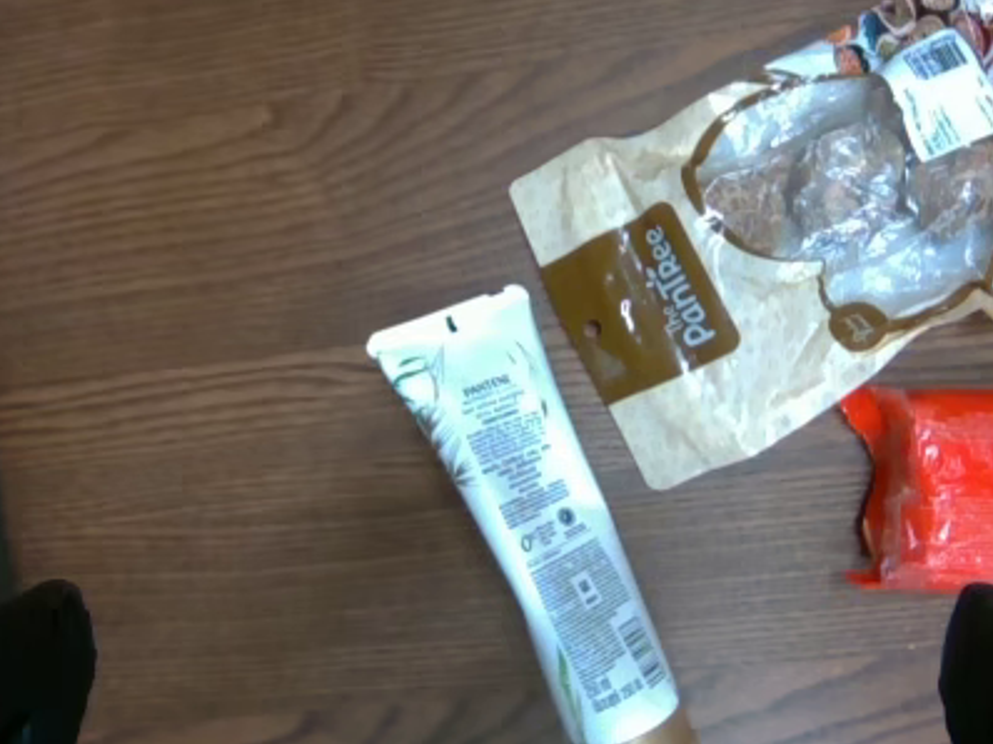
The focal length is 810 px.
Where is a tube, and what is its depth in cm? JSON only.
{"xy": [465, 365], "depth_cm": 34.5}
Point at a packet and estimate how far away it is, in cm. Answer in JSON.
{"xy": [859, 203], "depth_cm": 34.4}
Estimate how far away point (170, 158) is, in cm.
39.8
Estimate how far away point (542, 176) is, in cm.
38.0
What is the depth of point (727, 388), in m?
0.363
